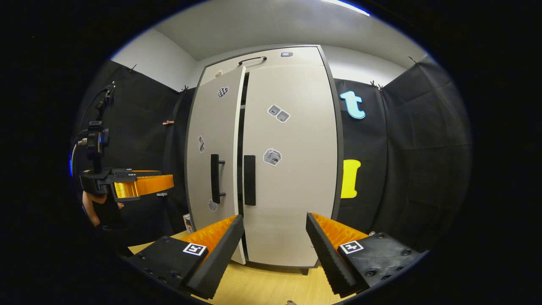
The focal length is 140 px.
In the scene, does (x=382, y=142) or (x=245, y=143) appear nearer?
(x=245, y=143)

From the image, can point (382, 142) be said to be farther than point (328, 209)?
Yes

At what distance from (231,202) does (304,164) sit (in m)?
0.207

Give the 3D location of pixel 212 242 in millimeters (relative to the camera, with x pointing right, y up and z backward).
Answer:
(-47, -78, -78)

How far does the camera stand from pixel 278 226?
33.8 cm

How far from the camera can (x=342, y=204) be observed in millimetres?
844

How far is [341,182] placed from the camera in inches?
12.50

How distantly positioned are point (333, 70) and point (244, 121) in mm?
1197

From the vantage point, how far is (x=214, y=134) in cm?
33.4

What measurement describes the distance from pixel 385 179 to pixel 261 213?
1015 mm

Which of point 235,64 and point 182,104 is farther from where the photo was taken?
point 182,104

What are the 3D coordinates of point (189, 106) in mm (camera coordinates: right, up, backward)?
(-760, 515, -987)

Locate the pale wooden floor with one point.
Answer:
[271, 287]

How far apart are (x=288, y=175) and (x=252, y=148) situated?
4.84 inches

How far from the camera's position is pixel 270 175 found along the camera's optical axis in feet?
1.130

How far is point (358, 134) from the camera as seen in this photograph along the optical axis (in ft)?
2.753

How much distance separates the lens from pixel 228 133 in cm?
30.4

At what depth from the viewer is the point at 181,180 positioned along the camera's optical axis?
100.1 centimetres
